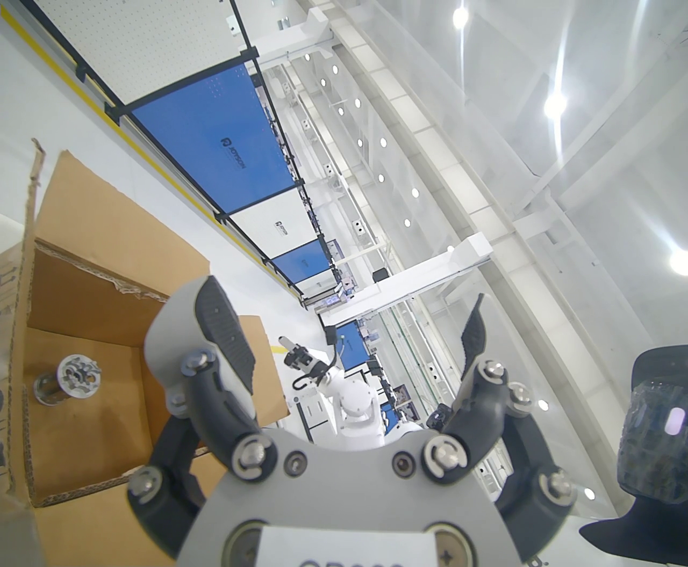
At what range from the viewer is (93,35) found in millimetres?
1345

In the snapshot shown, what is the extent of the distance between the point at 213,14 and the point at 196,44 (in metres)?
0.224

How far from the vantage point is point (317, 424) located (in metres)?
2.959

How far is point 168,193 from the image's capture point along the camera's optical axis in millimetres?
2168

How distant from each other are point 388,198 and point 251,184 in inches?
204.25

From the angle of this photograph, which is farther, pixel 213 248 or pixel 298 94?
pixel 298 94

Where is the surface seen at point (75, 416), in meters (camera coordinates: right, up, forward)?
(-0.378, -0.183, 0.322)

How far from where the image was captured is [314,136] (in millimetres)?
7197

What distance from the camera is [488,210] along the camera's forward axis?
5.036m

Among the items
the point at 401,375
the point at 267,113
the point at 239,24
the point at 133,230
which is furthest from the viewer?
the point at 401,375

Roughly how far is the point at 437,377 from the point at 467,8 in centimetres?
761.4

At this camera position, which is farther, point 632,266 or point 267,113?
point 632,266

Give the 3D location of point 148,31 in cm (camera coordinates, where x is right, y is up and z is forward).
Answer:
(-128.3, 159.2, 145.2)

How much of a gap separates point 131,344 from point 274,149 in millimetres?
2641

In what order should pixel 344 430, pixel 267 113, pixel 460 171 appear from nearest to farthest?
1. pixel 344 430
2. pixel 267 113
3. pixel 460 171

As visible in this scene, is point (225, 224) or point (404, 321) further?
point (404, 321)

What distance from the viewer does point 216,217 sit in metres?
3.022

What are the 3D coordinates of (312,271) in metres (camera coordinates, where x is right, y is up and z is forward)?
(-0.807, 0.242, 5.367)

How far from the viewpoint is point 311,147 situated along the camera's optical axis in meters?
7.187

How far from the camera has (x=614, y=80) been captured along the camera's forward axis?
2588 millimetres

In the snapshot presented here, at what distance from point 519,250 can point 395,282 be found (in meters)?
2.473

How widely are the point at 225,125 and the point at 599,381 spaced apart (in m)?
6.451

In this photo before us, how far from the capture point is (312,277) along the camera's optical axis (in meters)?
5.539
